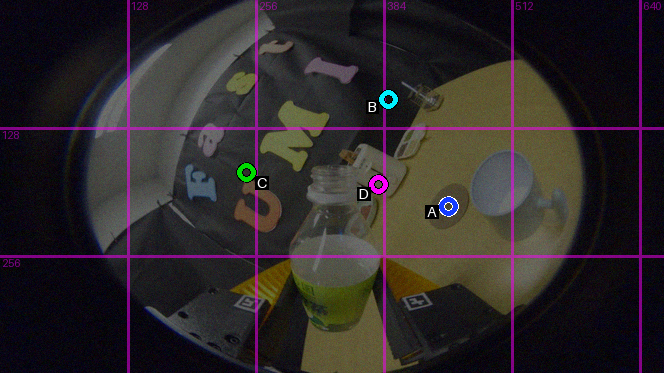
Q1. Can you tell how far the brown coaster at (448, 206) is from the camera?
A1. 258 mm.

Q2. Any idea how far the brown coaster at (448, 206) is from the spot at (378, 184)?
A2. 251 mm.

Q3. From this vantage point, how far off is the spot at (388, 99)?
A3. 687 mm.

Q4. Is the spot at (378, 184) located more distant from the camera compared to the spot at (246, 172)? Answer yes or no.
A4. No.

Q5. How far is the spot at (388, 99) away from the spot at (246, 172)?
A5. 873 mm.

